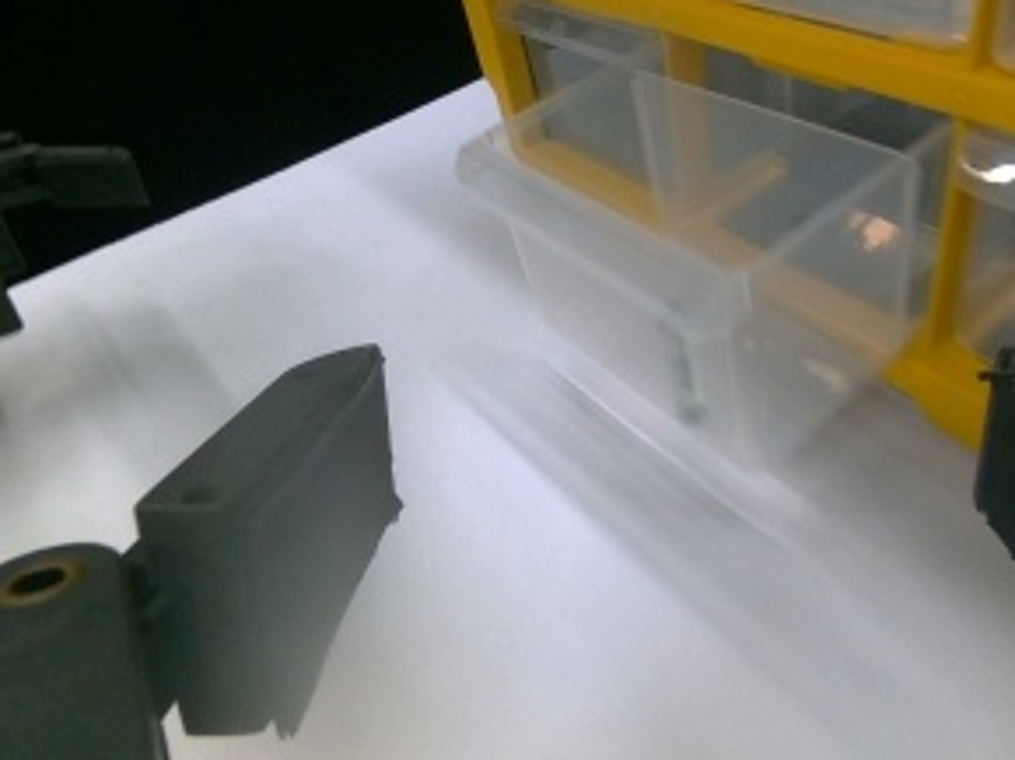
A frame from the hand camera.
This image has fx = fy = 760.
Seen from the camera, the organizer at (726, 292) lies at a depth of 0.170 metres.
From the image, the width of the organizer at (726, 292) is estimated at 0.139 metres.
